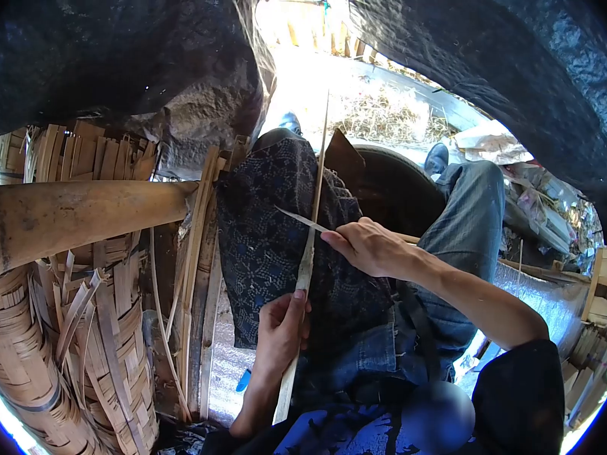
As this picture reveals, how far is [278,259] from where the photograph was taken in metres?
0.33

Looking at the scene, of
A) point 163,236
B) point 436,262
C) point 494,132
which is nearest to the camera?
point 436,262

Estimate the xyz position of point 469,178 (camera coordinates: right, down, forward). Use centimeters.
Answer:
(35.0, -9.9, 39.0)

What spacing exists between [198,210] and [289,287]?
25.1 centimetres

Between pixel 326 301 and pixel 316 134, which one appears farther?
pixel 316 134

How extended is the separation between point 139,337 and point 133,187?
39.1cm

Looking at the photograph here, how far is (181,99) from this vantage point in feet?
1.63

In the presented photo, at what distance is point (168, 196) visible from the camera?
13.28 inches

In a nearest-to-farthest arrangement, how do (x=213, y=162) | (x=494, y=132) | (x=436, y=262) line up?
(x=436, y=262) → (x=213, y=162) → (x=494, y=132)

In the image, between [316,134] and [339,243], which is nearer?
[339,243]

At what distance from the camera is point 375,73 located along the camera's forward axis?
865mm

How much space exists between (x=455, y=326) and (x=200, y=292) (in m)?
0.51

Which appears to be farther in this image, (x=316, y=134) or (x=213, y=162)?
(x=316, y=134)

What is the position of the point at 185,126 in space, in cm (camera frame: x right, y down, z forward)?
(-34.7, -29.6, 57.8)

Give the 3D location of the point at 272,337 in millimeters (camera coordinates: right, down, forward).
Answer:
(-37, 136, 263)

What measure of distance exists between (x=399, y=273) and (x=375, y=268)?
0.04 m

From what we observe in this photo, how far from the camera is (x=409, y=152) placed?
92.3 cm

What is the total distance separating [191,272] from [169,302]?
6.52 inches

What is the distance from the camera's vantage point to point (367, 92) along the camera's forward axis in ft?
2.95

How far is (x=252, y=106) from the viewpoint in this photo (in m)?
0.50

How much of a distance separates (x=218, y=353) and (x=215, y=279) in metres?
0.21

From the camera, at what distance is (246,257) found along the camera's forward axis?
34.0 centimetres

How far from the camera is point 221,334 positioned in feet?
1.63
